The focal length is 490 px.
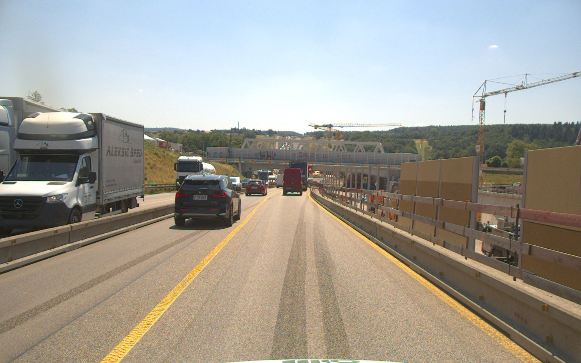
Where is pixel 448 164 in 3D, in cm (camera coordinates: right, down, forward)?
(845, -76, 2693)

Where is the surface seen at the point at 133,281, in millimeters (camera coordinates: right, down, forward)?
(-2418, 1471, 7306)

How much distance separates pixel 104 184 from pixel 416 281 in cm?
1069

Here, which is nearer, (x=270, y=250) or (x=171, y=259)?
(x=171, y=259)

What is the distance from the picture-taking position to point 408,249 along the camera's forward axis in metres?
9.47

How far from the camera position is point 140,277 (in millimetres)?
7562

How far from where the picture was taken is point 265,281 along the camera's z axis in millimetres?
7385

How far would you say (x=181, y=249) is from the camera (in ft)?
34.9

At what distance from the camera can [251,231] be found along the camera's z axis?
1462cm

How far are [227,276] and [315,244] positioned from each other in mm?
4472

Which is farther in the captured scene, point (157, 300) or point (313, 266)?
point (313, 266)

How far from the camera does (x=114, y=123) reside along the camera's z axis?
15873mm

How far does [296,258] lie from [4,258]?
5.05 m

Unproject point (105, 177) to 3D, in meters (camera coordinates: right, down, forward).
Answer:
(-5.81, -0.02, 14.98)

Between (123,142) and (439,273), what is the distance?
12129 millimetres

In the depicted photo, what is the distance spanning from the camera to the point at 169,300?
245 inches

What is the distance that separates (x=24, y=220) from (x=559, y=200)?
15938 millimetres

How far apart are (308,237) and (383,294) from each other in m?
6.64

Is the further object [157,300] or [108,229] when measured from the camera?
[108,229]

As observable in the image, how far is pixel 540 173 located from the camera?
17.1m

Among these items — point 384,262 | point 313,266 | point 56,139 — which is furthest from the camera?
point 56,139

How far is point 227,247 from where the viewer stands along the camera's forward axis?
1111 cm

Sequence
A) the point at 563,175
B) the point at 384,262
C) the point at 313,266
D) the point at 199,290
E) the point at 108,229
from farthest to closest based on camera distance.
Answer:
the point at 563,175
the point at 108,229
the point at 384,262
the point at 313,266
the point at 199,290
